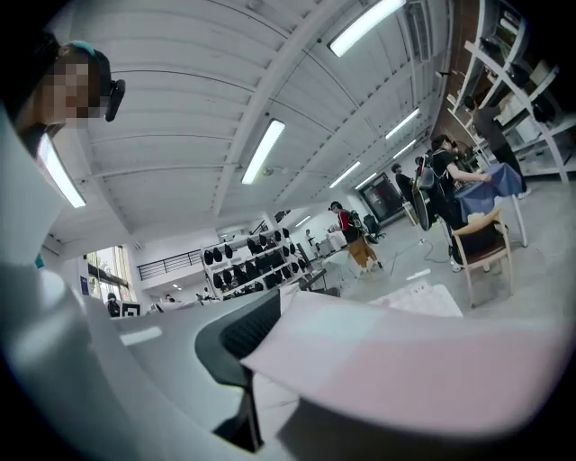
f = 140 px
The depth of the point at (230, 127) is 1.47 metres.
In camera coordinates, the point at (336, 167) has a depth of 3.77 metres.
Of the point at (288, 232) and the point at (292, 170), the shallower in depth is the point at (292, 170).
The estimated depth of the point at (198, 211) from the camera is 2.71 metres.
The point at (336, 152) is at a depth of 3.06 metres.
In camera coordinates, the point at (238, 195) has a depth of 2.97 metres.
